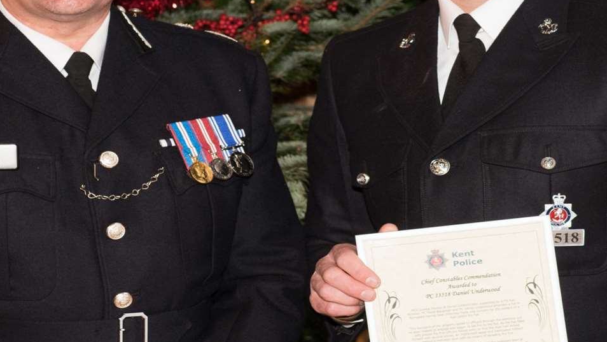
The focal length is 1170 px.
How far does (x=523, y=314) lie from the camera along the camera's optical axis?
6.49 feet

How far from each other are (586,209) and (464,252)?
0.25 metres

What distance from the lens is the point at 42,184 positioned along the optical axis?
7.05 ft

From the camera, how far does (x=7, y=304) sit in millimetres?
2110

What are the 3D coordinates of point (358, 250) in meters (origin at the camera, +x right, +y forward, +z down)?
(0.09, 2.02, 0.14)

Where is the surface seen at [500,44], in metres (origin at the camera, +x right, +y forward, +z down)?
(0.36, 2.14, -0.23)

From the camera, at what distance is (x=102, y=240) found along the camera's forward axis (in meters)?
2.15

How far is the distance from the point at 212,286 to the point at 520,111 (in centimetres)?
69

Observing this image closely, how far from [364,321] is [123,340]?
485mm

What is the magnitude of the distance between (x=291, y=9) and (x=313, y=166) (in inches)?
42.7

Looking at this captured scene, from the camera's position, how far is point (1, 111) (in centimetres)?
218

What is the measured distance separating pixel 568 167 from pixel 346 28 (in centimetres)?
158

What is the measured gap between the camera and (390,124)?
7.36 feet

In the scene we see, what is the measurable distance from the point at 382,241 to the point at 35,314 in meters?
0.65

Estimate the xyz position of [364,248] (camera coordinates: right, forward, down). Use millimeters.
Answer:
(105, 2018, 133)

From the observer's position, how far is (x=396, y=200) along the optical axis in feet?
7.24

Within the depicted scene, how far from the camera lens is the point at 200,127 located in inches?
91.3

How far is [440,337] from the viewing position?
2.00 m
